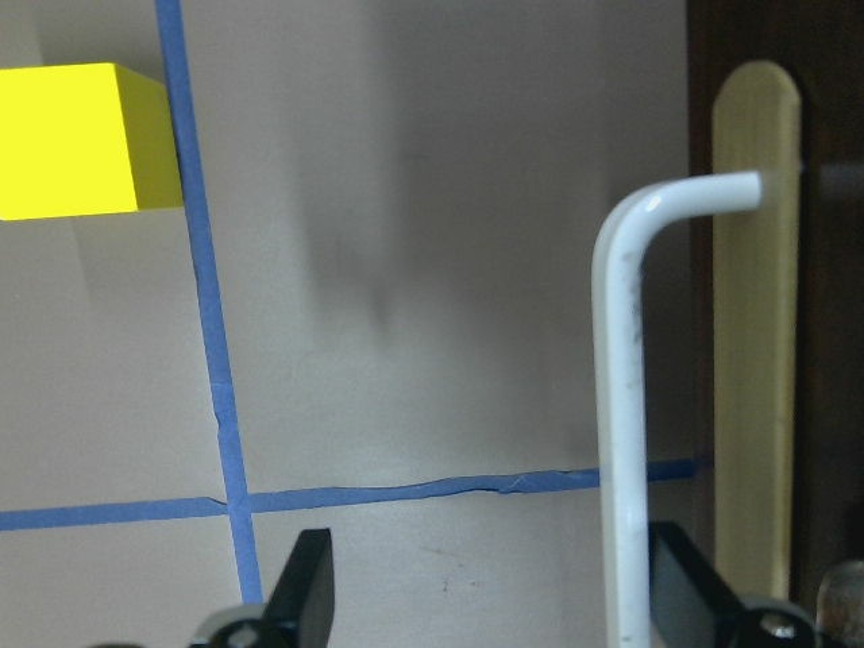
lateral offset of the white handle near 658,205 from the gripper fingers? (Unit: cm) I'd say 3.6 centimeters right.
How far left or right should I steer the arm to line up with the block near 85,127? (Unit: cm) Roughly 13.5 centimeters left.
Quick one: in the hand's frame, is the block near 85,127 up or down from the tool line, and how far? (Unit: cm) It's 11.9 centimeters up.
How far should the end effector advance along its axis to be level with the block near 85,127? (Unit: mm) 70 millimeters forward.
